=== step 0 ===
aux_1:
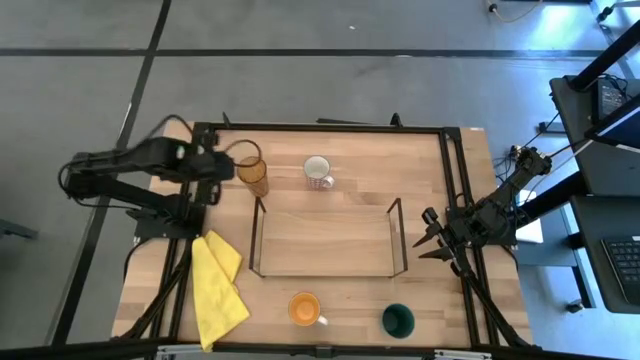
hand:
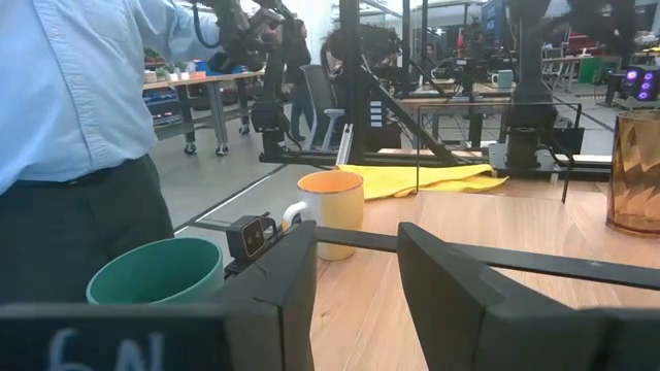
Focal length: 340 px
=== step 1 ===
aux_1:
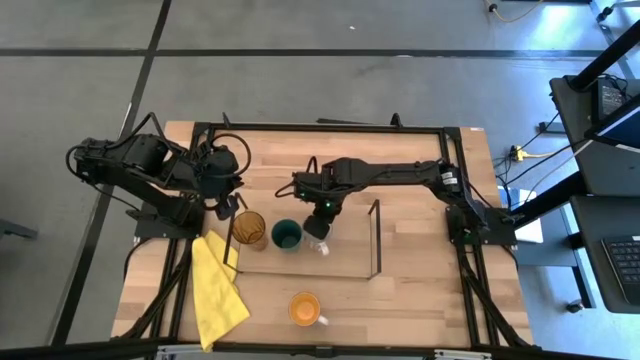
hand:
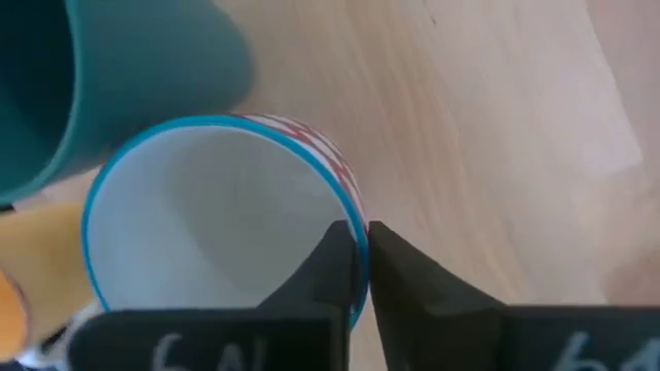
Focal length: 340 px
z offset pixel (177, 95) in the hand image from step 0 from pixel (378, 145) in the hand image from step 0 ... 337.8 cm
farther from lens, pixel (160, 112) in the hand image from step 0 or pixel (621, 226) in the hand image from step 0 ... Pixel (160, 112) in the hand image from step 0
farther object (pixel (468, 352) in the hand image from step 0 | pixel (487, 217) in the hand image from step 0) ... Pixel (487, 217) in the hand image from step 0
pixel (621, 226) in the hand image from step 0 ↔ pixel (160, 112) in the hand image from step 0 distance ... 451.8 cm
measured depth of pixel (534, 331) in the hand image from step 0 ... 4.5 cm
